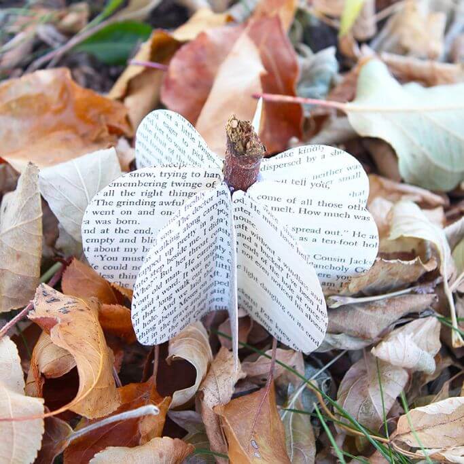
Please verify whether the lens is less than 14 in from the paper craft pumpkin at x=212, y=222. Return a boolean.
True
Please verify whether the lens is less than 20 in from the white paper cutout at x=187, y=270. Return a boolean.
True
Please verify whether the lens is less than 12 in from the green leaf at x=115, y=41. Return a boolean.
False
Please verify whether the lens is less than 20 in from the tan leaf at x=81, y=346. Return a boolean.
True
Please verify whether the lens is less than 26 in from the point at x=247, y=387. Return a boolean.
True
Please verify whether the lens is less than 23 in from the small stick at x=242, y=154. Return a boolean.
True
